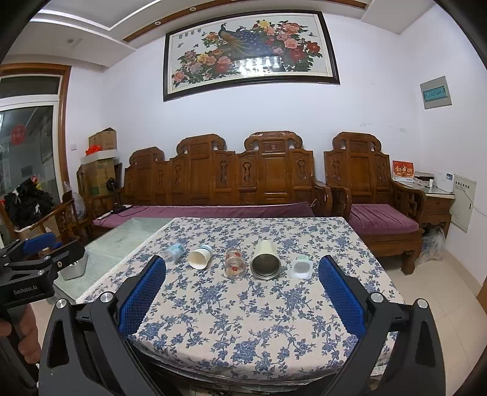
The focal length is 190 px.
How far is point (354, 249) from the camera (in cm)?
61.9
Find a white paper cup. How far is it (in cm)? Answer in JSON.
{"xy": [198, 257], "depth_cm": 59.8}
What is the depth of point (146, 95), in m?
1.721
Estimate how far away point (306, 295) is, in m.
0.440
